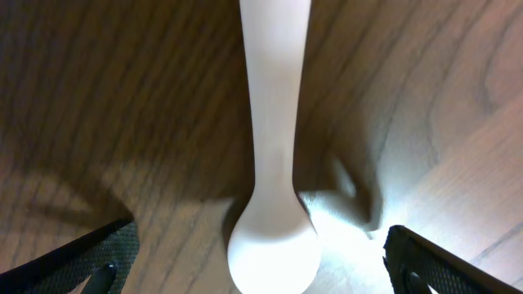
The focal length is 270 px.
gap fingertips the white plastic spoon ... 0.007 m
